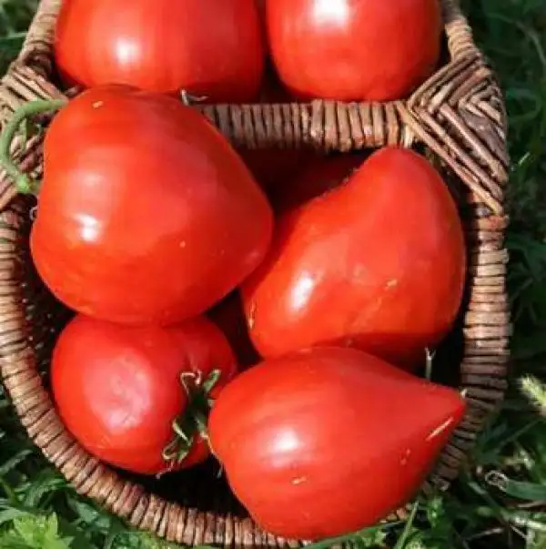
**Question:** Tell me how far it is between the green tomato stem located at (191, 416) and the red tomato located at (328, 441). I need it in millimeters.
**Answer:** 76 millimeters

**Question:** What's the depth of the green tomato stem located at (191, 416) in this frame in millimeters?
**Answer:** 781 millimeters

**Question:** Would a ruler show the red tomato located at (328, 441) as wider than 50 millimeters? True or false?
**Answer:** true

**Question:** How much does the green tomato stem located at (191, 416) measure along its longest side in millimeters?
**Answer:** 44 millimeters

